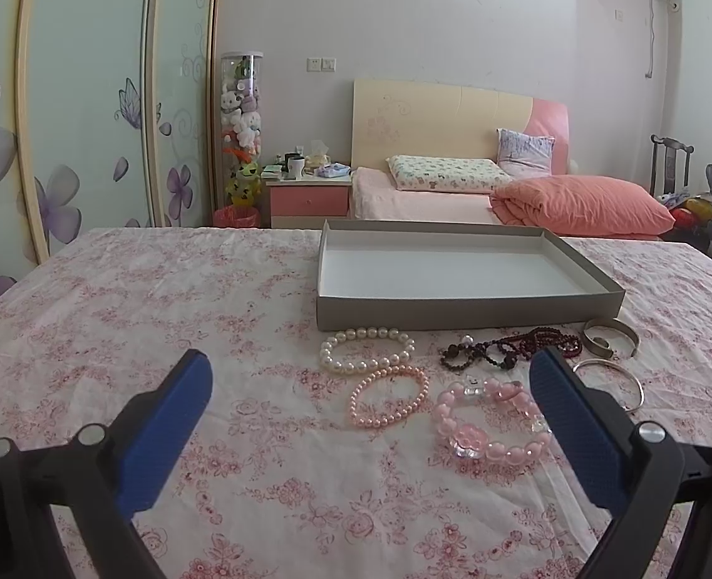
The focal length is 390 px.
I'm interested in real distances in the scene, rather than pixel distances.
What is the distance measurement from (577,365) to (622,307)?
0.158 m

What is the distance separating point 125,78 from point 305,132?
129.6 centimetres

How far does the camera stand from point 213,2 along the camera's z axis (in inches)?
68.55

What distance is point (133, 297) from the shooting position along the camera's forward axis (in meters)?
0.375

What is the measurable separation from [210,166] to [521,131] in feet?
6.748

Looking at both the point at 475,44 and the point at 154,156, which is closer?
the point at 154,156

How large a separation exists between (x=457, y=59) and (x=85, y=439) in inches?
102.42

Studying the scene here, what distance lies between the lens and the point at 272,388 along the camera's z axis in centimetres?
27.9

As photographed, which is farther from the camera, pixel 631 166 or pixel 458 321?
pixel 631 166

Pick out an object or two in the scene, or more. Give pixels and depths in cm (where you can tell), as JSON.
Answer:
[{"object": "white pearl bracelet", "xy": [368, 350]}, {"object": "silver cuff", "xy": [612, 338], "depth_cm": 33.5}, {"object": "small pink pearl bracelet", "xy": [390, 396]}, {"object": "bed", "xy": [437, 202], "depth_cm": 180.2}, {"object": "chunky pink bead bracelet", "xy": [490, 422]}, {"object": "table", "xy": [124, 339], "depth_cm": 31.1}]

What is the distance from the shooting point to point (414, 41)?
79.30 inches

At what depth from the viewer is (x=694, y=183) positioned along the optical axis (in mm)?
1990

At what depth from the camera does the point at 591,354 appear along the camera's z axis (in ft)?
1.036

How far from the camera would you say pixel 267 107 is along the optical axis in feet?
7.088

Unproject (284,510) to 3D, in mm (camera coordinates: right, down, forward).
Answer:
(-41, 126, 190)

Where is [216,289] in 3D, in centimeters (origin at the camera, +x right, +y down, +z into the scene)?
(-15.3, 0.2, 40.7)

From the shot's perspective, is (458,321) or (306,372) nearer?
(306,372)

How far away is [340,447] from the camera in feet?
0.771
